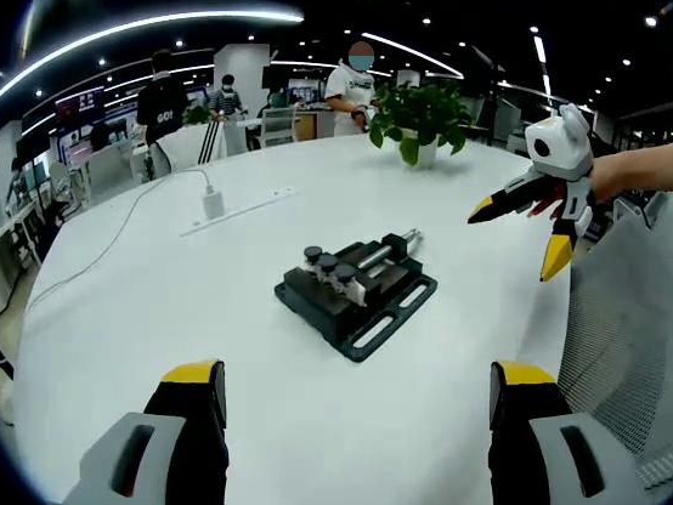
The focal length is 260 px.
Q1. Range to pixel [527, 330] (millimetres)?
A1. 230

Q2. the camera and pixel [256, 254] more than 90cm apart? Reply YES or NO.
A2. NO

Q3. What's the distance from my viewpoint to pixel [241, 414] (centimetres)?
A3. 17.3

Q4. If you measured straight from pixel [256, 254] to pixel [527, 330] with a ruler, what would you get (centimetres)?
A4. 38.3

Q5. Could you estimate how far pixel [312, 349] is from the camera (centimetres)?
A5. 23.5

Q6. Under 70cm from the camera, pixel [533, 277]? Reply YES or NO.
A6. YES

